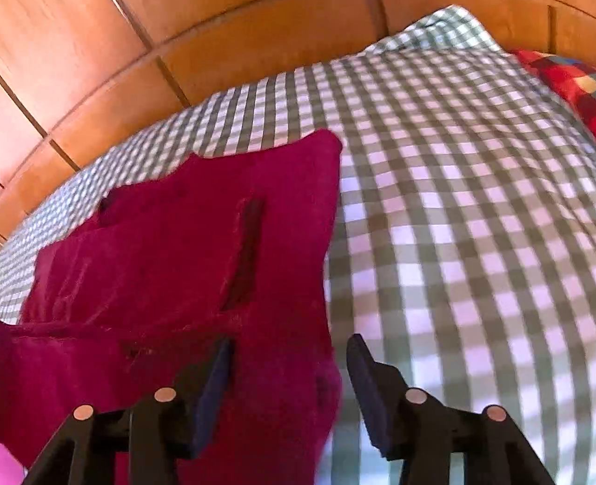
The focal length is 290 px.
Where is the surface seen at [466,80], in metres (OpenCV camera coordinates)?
(0.221, -0.219, 0.287)

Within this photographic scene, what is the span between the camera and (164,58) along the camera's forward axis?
0.44m

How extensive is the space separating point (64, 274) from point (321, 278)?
31.9 cm

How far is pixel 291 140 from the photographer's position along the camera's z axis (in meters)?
0.30

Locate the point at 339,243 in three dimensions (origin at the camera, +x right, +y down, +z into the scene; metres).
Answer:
(0.029, 0.001, 0.199)

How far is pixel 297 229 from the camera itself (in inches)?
7.98

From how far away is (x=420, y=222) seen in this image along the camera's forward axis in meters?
0.19

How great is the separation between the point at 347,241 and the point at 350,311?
0.05m

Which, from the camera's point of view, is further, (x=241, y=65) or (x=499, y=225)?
(x=241, y=65)

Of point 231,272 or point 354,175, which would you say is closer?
point 231,272

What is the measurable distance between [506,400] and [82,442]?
18.3cm

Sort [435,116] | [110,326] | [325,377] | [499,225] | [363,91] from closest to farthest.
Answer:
[325,377] < [499,225] < [110,326] < [435,116] < [363,91]

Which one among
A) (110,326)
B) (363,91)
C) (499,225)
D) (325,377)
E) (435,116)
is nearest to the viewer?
(325,377)

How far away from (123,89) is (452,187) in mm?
638

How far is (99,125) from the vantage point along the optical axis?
1.754 feet

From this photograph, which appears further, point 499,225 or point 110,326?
point 110,326

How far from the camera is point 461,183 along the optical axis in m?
0.20

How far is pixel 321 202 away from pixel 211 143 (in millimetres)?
215

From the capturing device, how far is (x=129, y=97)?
0.50m

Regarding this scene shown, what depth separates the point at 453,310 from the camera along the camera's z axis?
0.481 ft

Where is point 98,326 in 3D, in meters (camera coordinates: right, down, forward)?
(-0.176, 0.070, 0.201)

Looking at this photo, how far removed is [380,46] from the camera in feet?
1.36

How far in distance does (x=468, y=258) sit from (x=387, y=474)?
0.14 m
